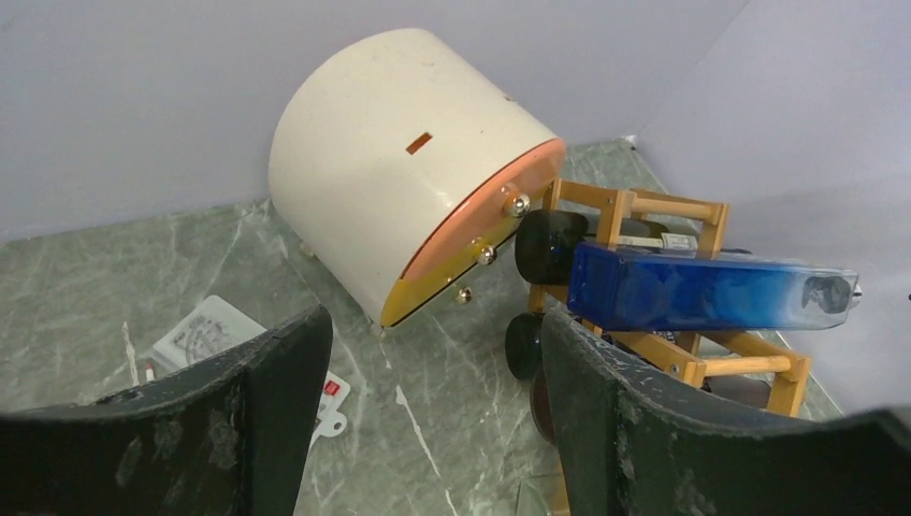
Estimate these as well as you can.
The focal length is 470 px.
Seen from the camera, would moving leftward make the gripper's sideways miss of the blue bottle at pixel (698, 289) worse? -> yes
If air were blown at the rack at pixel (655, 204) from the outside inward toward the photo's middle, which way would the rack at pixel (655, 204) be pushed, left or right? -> left
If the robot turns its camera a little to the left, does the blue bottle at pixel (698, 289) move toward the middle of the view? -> no
